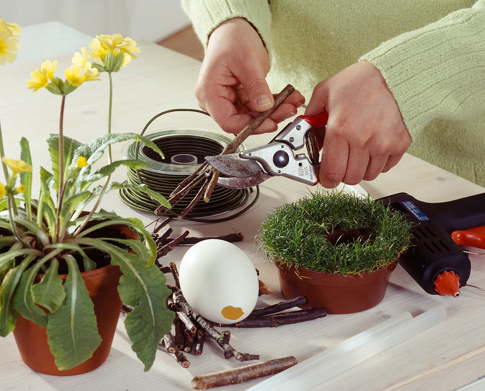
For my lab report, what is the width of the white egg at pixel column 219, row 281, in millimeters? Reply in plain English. I'd estimate 52 mm.
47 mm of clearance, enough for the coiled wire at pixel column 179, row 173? No
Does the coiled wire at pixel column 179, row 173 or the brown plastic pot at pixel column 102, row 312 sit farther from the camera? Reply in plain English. The coiled wire, I'd say.
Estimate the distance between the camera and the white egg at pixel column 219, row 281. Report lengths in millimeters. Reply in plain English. I'd estimate 507 mm.
